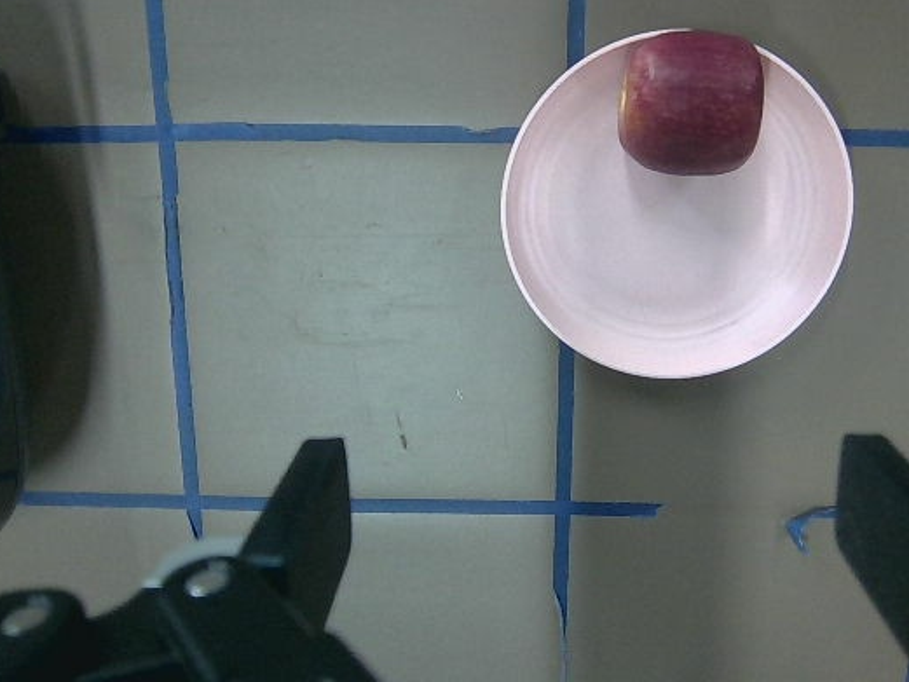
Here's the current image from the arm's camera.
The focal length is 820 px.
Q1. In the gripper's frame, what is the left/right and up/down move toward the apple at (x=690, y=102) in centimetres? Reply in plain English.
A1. You'd go 5.8 cm to the right and 6.5 cm up.

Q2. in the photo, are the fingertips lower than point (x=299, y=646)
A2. No.

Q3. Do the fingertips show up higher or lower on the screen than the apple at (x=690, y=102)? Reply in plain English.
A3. The fingertips are lower in the photo.

